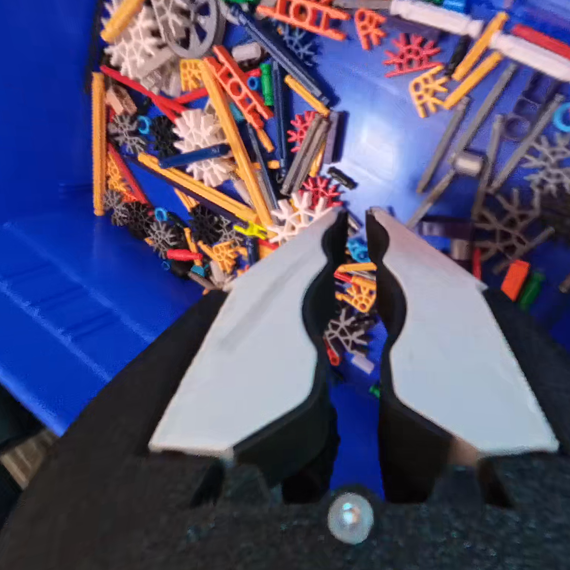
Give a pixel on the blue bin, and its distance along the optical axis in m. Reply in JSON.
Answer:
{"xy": [3, 96], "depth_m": 0.218}

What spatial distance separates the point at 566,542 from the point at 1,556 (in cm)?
7.0

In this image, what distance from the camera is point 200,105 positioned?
0.706 ft

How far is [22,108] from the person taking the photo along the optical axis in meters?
0.227

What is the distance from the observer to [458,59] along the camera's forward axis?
13.5 cm

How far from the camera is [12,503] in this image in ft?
1.305

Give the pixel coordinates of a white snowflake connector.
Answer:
(302,215)

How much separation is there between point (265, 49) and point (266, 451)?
0.172 metres

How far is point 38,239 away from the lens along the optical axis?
25.4cm

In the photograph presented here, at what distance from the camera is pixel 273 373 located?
0.078 m

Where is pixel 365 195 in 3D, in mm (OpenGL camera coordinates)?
(38, 41, -180)

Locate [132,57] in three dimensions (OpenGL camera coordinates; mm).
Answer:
(-73, 116, -216)

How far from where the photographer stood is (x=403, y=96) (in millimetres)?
153

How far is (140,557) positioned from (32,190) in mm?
252

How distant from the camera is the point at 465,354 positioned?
75 millimetres
